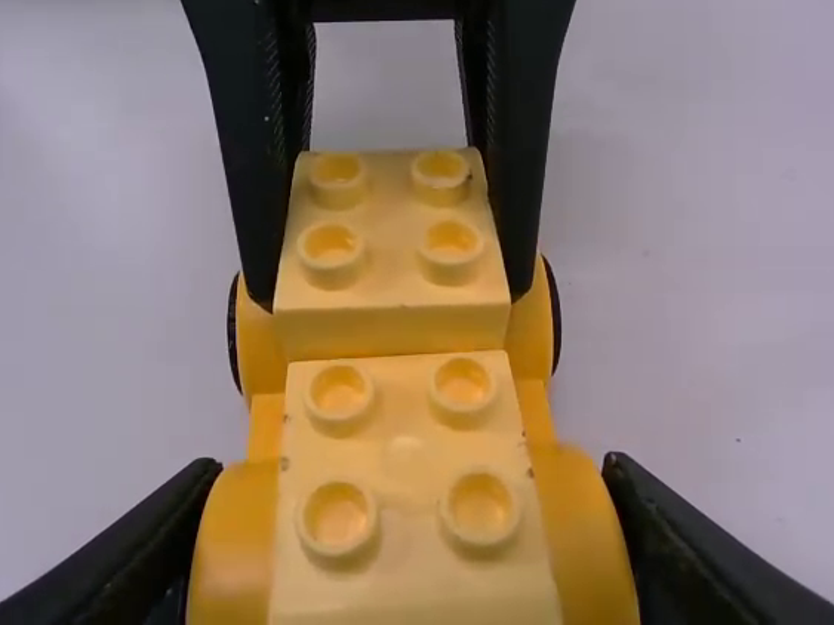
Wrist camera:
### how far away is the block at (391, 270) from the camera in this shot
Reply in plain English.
It's 85 mm away.

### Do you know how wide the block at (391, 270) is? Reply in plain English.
Looks like 33 mm.

